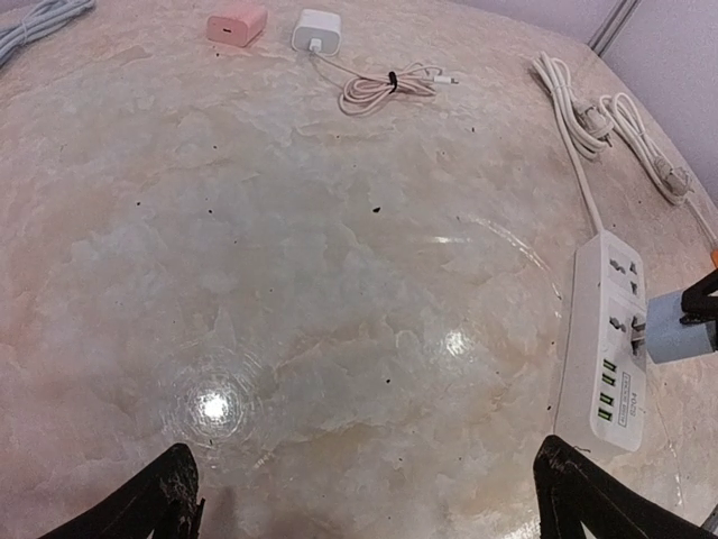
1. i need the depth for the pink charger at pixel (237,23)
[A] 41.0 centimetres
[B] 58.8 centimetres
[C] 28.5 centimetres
[C]
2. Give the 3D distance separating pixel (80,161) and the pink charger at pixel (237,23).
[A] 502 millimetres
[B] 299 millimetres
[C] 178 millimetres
[C]
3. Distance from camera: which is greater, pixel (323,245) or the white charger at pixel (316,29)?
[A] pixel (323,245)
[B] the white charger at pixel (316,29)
[B]
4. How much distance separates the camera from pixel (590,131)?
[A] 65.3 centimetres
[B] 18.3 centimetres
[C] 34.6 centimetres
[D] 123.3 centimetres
[C]
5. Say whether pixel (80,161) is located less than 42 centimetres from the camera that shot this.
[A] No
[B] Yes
[B]
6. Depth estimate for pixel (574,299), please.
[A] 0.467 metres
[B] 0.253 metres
[B]
